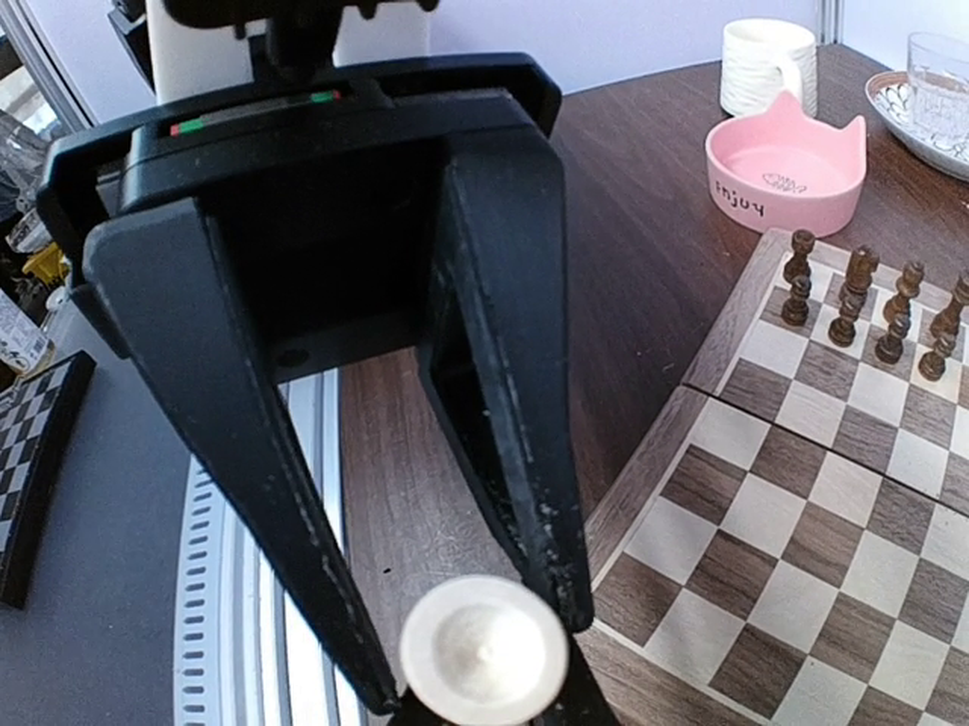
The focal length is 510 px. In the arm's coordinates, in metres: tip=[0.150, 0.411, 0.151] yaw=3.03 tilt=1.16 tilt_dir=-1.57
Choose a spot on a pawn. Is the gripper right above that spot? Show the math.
Pawn: pixel (795, 309)
Where the gripper would land: (500, 632)
Offset right in the picture ~ 0.140 m
Offset up in the picture ~ 0.159 m
Picture right, in the arm's axes = (cos(yaw), sin(yaw)) = (cos(3.03), sin(3.03)) = (-0.994, 0.111)
Picture up, in the arm's axes = (-sin(yaw), cos(yaw)) = (-0.111, -0.994)
Move = offset right * picture right + offset up * picture up = 0.140 * (-0.994, 0.111) + 0.159 * (-0.111, -0.994) = (-0.157, -0.143) m
Target = tip + move = (0.150, 0.411) + (-0.157, -0.143) = (-0.007, 0.268) m
Length of the move = sqrt((-0.157)**2 + (-0.143)**2) = 0.212 m
Lined up (within 0.02 m)? 0.212 >= 0.02, so no
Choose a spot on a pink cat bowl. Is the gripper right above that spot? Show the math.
Pink cat bowl: pixel (785, 170)
Where the gripper would land: (500, 632)
Offset right in the picture ~ 0.214 m
Offset up in the picture ~ 0.325 m
Picture right, in the arm's axes = (cos(yaw), sin(yaw)) = (cos(3.03), sin(3.03)) = (-0.994, 0.111)
Picture up, in the arm's axes = (-sin(yaw), cos(yaw)) = (-0.111, -0.994)
Move = offset right * picture right + offset up * picture up = 0.214 * (-0.994, 0.111) + 0.325 * (-0.111, -0.994) = (-0.249, -0.299) m
Target = tip + move = (0.150, 0.411) + (-0.249, -0.299) = (-0.099, 0.112) m
Length of the move = sqrt((-0.249)**2 + (-0.299)**2) = 0.389 m
Lined up (within 0.02 m)? 0.389 >= 0.02, so no
